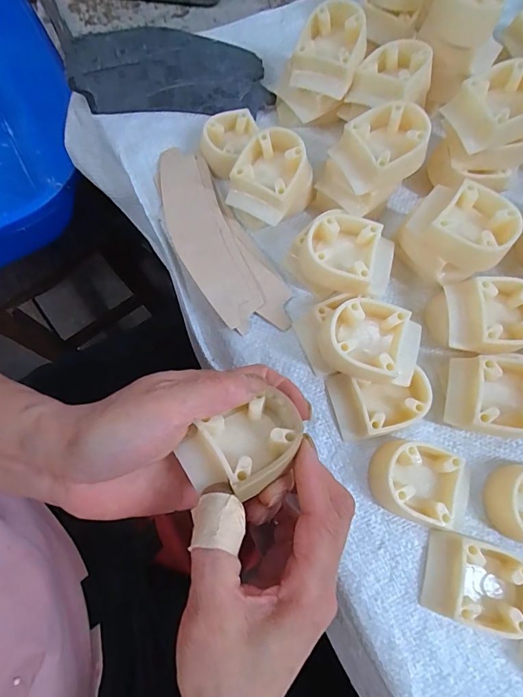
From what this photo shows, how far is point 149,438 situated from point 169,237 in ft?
0.58

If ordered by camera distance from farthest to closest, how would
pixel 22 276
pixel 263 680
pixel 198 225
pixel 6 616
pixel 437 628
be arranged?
pixel 22 276 → pixel 198 225 → pixel 437 628 → pixel 6 616 → pixel 263 680

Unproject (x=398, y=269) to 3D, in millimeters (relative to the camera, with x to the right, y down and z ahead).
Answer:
(105, -61, 310)

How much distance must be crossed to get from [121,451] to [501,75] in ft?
1.12

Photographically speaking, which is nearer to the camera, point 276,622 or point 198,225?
point 276,622

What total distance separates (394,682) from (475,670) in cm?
4.8

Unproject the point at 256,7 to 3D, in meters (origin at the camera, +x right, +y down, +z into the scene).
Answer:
(-0.005, -0.329, 0.392)

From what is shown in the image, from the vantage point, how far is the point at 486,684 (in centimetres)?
23.1

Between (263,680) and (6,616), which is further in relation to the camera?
(6,616)

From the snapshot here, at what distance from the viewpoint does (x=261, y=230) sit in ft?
1.03

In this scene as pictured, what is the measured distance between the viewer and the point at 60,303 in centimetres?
103.0

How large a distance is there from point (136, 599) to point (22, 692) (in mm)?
195

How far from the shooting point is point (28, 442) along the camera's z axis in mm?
190

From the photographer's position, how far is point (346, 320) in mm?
261

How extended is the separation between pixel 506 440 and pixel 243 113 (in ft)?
1.03

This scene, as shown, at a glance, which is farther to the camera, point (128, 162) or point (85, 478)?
point (128, 162)

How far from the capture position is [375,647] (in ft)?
0.77

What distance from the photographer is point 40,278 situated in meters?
0.59

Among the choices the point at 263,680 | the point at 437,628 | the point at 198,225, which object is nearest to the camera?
the point at 263,680

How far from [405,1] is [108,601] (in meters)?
0.59

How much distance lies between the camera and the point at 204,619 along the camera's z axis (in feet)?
0.54

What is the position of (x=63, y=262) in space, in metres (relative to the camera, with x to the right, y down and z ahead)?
(-0.295, -0.128, 0.595)

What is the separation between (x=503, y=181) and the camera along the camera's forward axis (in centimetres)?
30.3
